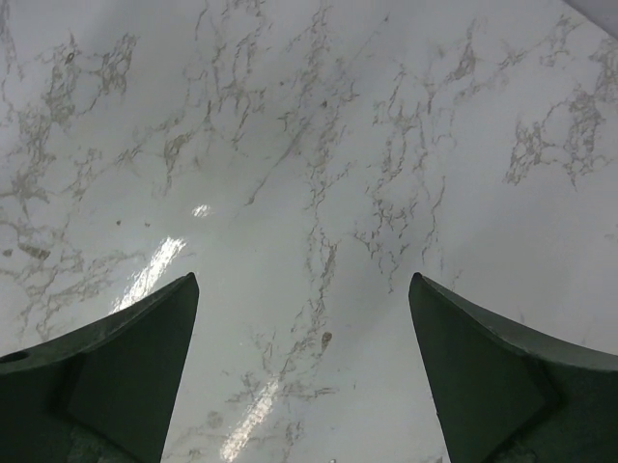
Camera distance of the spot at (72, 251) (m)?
Around 0.294 m.

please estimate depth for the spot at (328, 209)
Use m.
Around 0.290 m.

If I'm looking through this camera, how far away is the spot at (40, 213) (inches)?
Around 11.6 in.

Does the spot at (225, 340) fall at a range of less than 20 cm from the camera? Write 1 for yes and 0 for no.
0

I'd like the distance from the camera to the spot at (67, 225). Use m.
Around 0.294 m.

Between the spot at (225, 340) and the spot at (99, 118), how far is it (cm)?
Around 20.1 cm.

